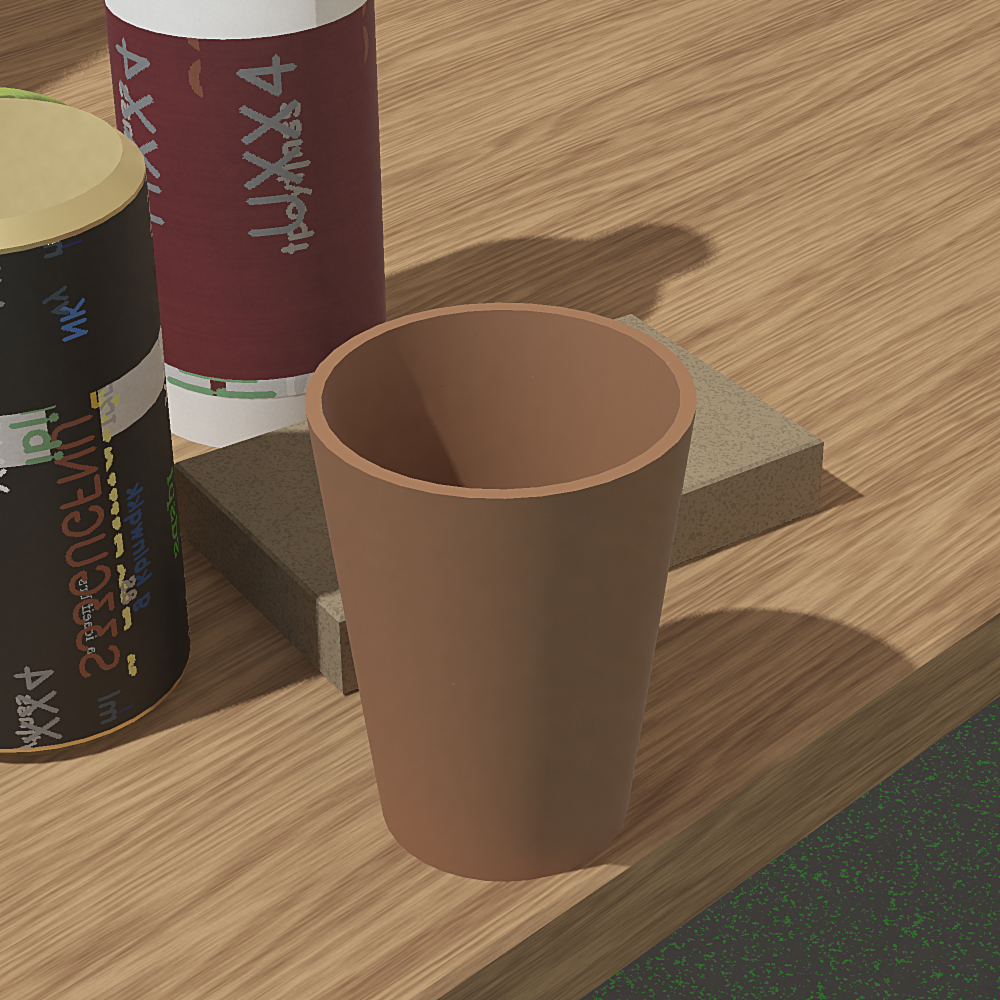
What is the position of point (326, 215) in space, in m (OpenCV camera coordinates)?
(-0.041, -0.068, 0.584)

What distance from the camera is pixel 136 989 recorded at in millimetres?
450

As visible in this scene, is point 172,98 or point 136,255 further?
point 172,98

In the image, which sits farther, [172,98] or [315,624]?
[172,98]

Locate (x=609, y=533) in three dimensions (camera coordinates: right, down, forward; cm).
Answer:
(1.9, 0.6, 42.7)

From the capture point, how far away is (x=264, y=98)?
56.2 cm

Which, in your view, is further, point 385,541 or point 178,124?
point 178,124

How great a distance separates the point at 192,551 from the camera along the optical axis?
1.880ft

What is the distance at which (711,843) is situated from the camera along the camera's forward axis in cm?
50.0

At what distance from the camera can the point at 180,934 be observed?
46.2cm

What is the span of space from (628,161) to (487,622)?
34.9 cm

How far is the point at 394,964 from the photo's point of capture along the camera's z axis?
1.492ft

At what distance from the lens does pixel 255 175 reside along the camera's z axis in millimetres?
571

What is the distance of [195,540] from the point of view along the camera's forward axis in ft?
1.874

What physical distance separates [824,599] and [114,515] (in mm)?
166

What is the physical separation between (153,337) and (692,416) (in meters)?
0.114

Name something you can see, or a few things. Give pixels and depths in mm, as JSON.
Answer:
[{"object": "cup", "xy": [502, 581], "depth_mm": 426}]

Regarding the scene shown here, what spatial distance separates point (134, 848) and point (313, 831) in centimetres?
3.5
